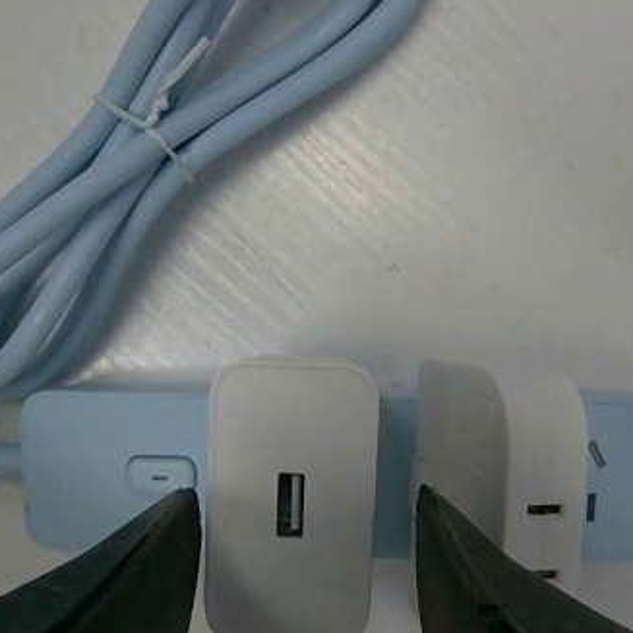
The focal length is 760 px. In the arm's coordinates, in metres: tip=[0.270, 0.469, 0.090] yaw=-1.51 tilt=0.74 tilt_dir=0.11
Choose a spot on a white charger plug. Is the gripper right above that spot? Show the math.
White charger plug: pixel (291, 422)
Spot straight below the gripper: (303, 508)
Offset right in the image ≈ -0.002 m
Offset up in the image ≈ 0.018 m
Image right, in the arm's axes = (cos(yaw), sin(yaw)) = (cos(-1.51), sin(-1.51)) = (0.061, -0.998)
Image up, in the arm's axes = (-sin(yaw), cos(yaw)) = (0.998, 0.061)
Move = offset right × image right + offset up × image up = -0.002 × (0.061, -0.998) + 0.018 × (0.998, 0.061) = (0.018, 0.003) m
Goal = tip + move = (0.270, 0.469) + (0.018, 0.003) = (0.288, 0.472) m
Length of the move = √(0.018² + 0.003²) = 0.018 m
Lined up (within 0.02 m)? 0.018 < 0.02, so yes
